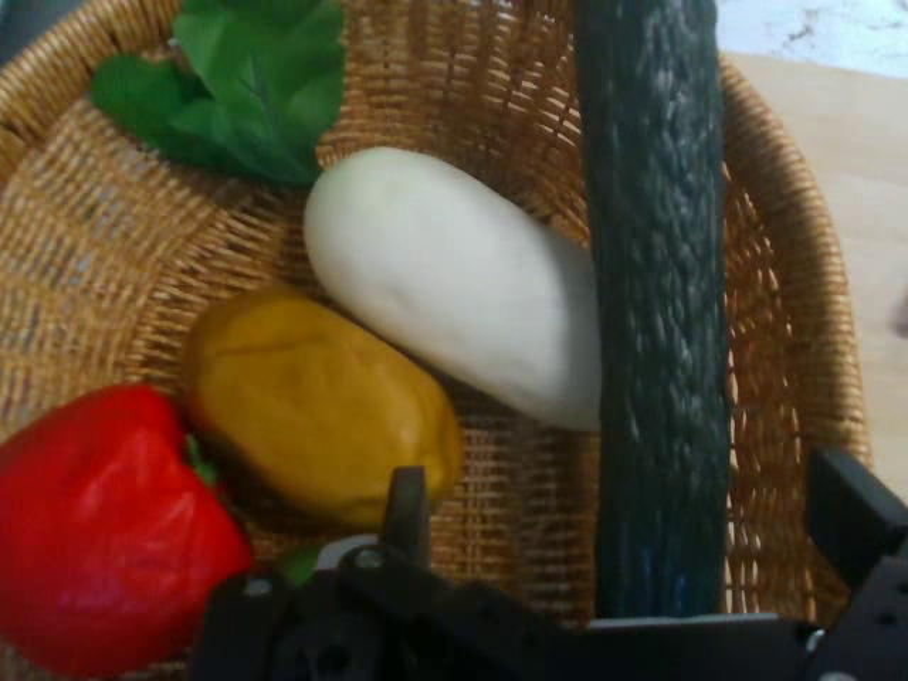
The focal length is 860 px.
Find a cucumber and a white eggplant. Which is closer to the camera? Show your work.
Cucumber: at (657, 283), depth ≈ 21.0 cm
White eggplant: at (454, 298), depth ≈ 25.0 cm
Compare the depths: 21.0 < 25.0
Closer to the camera: cucumber
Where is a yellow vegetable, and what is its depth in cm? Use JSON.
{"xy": [321, 403], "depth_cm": 24.1}
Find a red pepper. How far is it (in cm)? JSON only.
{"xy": [105, 534], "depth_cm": 20.9}
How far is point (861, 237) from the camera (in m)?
0.32
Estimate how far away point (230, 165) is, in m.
0.29
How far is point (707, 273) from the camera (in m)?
0.21
